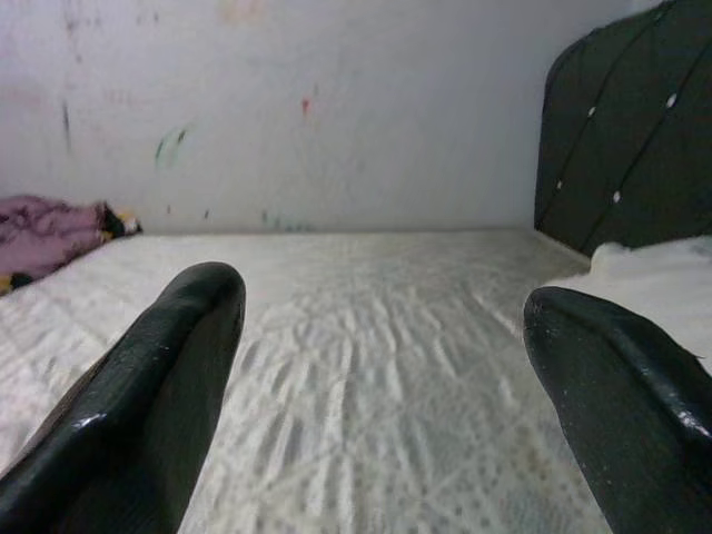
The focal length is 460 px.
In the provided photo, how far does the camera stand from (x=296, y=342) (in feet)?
2.266

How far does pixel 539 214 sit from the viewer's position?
134.4cm

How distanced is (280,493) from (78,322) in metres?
0.569

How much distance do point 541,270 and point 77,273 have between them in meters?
1.071

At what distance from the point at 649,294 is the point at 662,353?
1.635 feet

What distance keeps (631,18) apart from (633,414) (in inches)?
45.83

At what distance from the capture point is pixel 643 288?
1.649 ft

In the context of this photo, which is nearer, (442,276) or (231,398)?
(231,398)

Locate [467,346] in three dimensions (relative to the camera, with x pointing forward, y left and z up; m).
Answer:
(0.674, -0.163, -0.121)

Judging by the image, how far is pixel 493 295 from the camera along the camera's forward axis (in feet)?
2.858

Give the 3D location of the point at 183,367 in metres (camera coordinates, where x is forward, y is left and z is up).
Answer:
(0.068, 0.026, -0.015)

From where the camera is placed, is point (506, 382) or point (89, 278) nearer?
point (506, 382)

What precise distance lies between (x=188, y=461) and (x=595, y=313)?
7.5 centimetres

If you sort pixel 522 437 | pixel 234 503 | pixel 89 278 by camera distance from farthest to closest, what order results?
1. pixel 89 278
2. pixel 522 437
3. pixel 234 503

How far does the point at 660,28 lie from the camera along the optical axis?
0.817 meters

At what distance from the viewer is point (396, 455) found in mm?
448

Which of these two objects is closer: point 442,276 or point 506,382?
point 506,382

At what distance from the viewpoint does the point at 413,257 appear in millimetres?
1128

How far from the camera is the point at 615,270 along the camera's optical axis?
0.569 metres

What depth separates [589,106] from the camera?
1.052 meters

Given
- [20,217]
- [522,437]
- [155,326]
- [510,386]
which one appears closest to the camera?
[155,326]

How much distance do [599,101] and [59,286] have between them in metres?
1.254

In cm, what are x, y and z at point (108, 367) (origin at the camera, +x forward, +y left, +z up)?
(6.2, 3.5, -1.4)
